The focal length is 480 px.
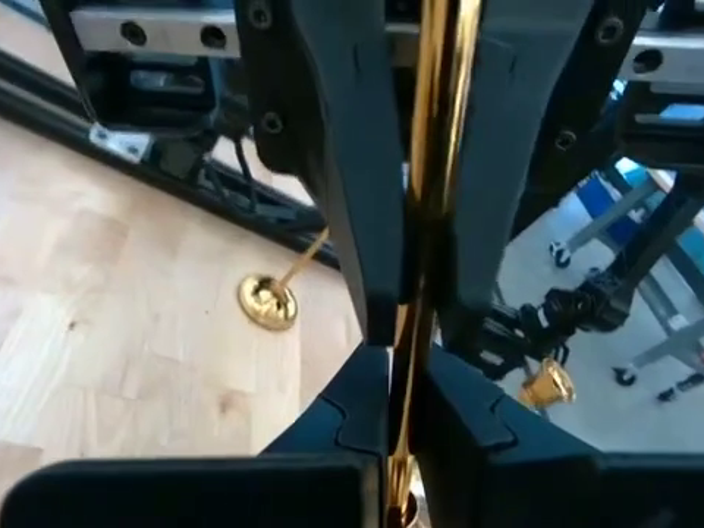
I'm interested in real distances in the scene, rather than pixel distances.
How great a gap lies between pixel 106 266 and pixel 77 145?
5.45 inches

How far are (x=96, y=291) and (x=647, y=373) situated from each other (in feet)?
12.123

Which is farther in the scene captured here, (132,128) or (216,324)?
(216,324)

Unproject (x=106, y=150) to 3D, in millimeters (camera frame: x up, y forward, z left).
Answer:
(110, 453, 237)

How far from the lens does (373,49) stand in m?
0.081

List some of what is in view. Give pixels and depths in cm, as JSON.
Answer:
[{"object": "thin stem", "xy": [407, 345], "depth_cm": 8.7}]

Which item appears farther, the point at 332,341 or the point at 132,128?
the point at 332,341

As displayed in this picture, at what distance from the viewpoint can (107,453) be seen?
30.4cm

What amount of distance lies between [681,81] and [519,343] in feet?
2.193

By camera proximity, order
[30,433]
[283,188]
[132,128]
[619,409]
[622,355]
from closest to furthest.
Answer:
1. [132,128]
2. [30,433]
3. [283,188]
4. [619,409]
5. [622,355]

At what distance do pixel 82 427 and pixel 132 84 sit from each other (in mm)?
260

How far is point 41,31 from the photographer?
510 mm

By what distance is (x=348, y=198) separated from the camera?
0.081 metres

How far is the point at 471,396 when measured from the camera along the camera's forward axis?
0.240 feet

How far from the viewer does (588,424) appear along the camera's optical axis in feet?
8.086

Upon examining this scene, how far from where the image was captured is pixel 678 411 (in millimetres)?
3094

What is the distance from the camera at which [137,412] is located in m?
0.332

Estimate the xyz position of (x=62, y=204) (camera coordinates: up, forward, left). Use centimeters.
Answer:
(5.1, 40.2, 24.9)
